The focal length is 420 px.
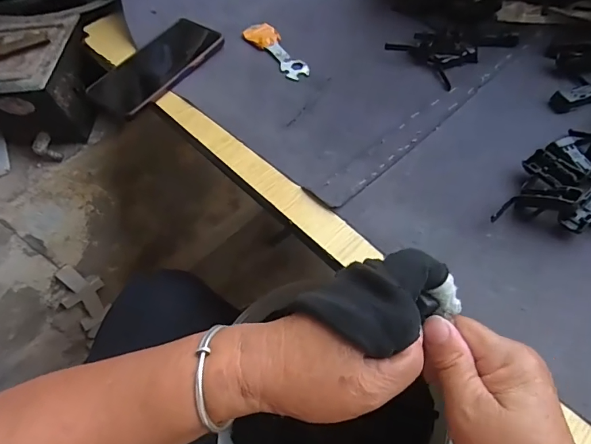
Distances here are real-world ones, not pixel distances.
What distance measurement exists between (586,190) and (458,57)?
0.689 feet

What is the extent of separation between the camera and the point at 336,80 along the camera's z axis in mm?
481

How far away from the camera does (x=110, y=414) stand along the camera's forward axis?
0.23 meters

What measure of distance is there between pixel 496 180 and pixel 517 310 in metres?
0.13

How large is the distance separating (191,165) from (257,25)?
0.877 ft

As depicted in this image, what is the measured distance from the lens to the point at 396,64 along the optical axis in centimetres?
48.8

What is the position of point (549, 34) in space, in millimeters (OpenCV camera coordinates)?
(295, -217, 492)

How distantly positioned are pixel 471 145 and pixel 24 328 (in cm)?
73.0

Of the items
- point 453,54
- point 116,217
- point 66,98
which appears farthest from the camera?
point 116,217

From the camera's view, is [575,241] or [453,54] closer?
[575,241]

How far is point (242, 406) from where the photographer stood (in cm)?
22.7

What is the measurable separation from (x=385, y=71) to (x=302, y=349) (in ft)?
1.21

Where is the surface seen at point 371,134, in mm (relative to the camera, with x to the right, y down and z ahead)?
(76, -88, 428)

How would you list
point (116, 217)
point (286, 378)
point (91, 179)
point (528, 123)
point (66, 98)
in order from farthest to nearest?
1. point (116, 217)
2. point (91, 179)
3. point (66, 98)
4. point (528, 123)
5. point (286, 378)

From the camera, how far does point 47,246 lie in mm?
638

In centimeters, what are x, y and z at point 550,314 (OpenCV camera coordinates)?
(18.8, 6.8, 31.3)

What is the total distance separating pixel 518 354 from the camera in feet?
0.75

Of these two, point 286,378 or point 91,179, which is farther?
point 91,179

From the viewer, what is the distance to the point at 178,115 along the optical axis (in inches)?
18.46

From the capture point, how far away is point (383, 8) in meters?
0.55

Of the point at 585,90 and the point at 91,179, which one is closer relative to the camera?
the point at 585,90

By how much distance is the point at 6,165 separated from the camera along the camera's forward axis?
586 mm

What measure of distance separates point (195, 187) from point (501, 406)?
62.3cm
